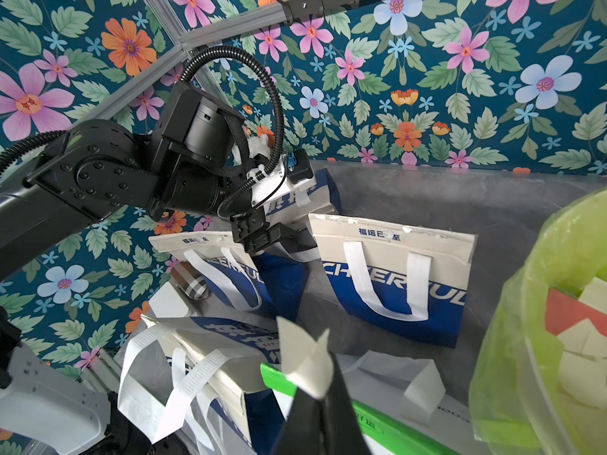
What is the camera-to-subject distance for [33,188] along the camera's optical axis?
204 mm

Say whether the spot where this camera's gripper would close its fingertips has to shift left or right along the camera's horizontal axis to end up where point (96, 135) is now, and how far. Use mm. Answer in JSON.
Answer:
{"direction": "left", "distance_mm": 179}

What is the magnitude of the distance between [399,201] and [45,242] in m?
0.619

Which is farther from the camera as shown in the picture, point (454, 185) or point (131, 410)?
point (454, 185)

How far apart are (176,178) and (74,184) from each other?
0.248 feet

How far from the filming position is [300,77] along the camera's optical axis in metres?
0.655

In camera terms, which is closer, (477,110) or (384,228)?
(384,228)

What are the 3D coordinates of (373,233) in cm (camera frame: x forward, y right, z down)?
(30.5, 8.6, 0.6)

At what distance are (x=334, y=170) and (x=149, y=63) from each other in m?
0.572

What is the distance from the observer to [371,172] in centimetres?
71.3

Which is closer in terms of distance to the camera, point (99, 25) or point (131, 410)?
point (131, 410)

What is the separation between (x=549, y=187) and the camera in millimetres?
509

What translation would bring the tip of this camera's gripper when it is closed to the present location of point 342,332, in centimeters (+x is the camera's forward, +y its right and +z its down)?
(40.6, 7.4, 14.3)

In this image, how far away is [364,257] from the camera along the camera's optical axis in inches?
13.39

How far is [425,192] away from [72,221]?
64.0cm

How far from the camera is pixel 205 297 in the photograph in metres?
0.689

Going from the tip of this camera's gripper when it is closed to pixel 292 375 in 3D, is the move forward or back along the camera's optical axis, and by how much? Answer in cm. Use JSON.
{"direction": "back", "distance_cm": 1.9}

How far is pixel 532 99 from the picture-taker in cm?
44.7

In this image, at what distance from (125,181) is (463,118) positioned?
61.4 centimetres

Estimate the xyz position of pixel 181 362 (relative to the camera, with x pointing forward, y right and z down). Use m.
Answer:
(0.332, -0.152, 0.159)

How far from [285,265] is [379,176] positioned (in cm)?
36.3

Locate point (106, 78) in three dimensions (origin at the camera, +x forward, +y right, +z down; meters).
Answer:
(0.631, -0.474, -0.336)

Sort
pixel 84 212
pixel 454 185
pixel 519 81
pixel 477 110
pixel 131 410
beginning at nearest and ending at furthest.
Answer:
pixel 84 212 → pixel 131 410 → pixel 519 81 → pixel 477 110 → pixel 454 185

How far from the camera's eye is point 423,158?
2.142 feet

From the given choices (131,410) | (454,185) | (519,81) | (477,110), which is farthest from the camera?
(454,185)

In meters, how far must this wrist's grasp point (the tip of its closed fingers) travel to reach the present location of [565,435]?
0.147

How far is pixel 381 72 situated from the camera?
54.8cm
